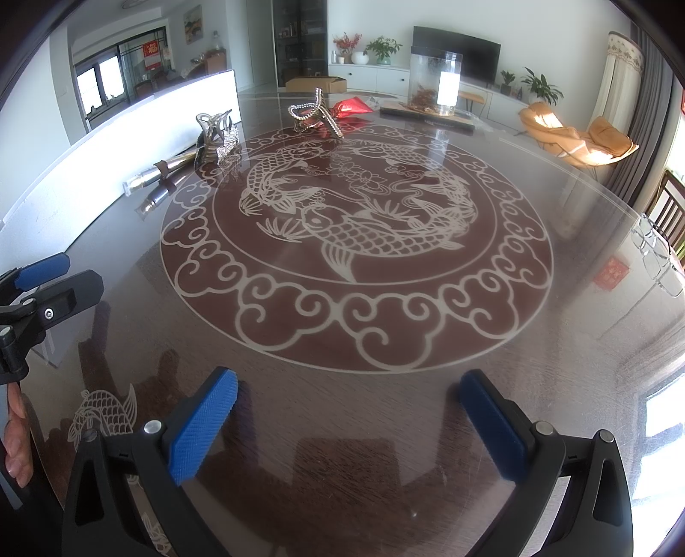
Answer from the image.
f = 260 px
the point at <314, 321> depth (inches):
5.2
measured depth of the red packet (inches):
12.2
